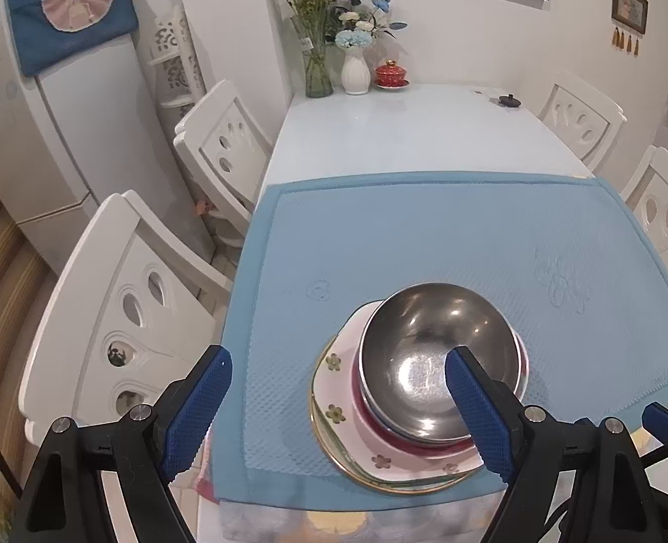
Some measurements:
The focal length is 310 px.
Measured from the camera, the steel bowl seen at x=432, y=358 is 8.6 inches away.
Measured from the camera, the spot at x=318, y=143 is 26.1 inches away.
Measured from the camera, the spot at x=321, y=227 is 18.2 inches away.
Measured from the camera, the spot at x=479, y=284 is 14.6 inches away.
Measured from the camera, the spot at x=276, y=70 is 29.2 inches away.
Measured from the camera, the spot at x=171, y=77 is 33.2 inches away.
